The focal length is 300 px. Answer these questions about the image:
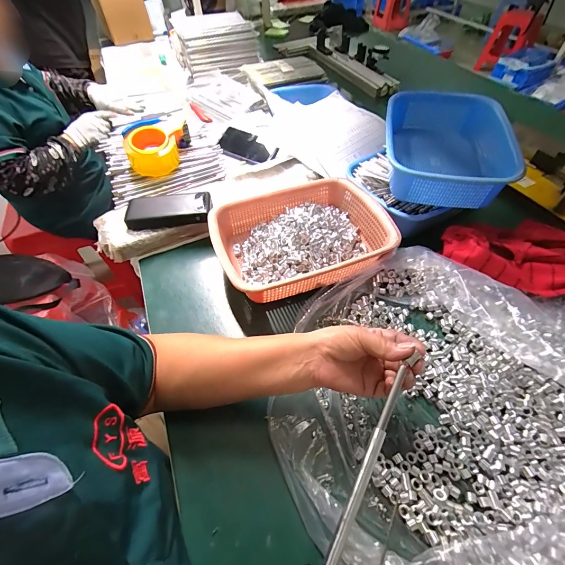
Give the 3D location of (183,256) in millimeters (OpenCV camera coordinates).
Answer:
(-189, -49, 580)

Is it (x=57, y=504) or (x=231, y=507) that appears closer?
(x=57, y=504)

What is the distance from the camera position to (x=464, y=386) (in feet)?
1.327

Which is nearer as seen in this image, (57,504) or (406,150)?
(57,504)

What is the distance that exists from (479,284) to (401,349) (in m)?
0.249

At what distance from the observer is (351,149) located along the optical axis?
2.287 ft

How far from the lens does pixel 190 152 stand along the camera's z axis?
0.681 m

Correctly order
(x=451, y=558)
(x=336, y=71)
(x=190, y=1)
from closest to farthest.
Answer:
1. (x=451, y=558)
2. (x=336, y=71)
3. (x=190, y=1)

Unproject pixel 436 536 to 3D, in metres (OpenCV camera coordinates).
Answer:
(0.157, 0.260, 0.310)

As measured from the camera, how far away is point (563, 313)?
0.433 m

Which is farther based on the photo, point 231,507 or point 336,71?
point 336,71

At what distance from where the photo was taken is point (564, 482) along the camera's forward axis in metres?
0.331

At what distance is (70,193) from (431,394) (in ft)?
3.265

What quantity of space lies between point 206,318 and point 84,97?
0.848 metres

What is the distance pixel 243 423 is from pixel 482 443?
11.58 inches

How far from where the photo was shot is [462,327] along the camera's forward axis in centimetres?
45.9

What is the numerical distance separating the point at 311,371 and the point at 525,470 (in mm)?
271

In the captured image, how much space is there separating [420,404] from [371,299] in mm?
168

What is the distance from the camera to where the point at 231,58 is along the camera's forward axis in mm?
1004

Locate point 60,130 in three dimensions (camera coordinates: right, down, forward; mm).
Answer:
(-590, -405, 806)

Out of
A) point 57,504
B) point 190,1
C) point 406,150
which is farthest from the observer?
point 190,1

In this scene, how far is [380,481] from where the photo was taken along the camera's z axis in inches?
13.59

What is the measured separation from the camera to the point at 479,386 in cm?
40.2
